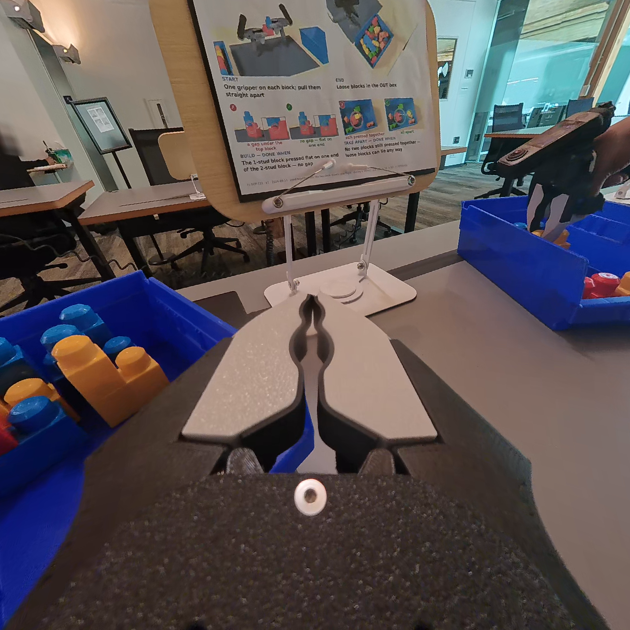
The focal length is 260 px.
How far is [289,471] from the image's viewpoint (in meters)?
0.196

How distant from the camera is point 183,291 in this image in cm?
50.3

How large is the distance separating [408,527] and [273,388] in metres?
0.044

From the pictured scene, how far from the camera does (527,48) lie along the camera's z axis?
443.4 centimetres

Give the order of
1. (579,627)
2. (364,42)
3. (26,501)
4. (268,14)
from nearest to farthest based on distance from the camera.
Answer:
(579,627)
(26,501)
(268,14)
(364,42)

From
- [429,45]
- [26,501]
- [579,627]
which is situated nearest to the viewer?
[579,627]

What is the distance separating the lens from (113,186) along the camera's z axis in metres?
4.387

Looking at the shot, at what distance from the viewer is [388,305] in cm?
40.9

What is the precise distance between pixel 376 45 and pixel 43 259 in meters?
2.130

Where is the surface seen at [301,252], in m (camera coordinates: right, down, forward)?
(-0.121, -0.570, 2.398)

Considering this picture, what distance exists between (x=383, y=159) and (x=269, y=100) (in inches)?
6.16

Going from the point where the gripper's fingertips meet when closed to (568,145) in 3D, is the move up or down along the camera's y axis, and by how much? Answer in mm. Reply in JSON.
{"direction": "up", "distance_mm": 221}

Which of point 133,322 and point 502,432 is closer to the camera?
point 502,432

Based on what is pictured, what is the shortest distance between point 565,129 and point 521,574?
526 millimetres

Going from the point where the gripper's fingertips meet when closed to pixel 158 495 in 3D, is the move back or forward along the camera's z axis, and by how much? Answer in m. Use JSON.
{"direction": "back", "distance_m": 0.091}

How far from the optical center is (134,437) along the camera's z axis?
0.062 metres

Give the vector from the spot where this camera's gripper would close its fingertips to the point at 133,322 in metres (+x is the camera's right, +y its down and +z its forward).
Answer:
(-0.234, 0.019, 0.200)

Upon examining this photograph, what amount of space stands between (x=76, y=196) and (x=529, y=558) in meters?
1.967

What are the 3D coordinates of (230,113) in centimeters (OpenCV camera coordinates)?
(-9.0, -21.5, 28.2)

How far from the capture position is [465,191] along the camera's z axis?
3.948 meters

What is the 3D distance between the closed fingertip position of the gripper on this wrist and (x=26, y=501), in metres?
0.295

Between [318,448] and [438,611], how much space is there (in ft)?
0.712

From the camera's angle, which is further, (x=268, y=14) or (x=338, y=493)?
(x=268, y=14)

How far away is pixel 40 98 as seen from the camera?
2906mm

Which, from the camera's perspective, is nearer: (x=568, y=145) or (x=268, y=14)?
(x=268, y=14)

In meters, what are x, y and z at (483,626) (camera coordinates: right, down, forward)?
(0.023, 0.043, 0.036)

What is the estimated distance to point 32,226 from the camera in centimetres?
125.8
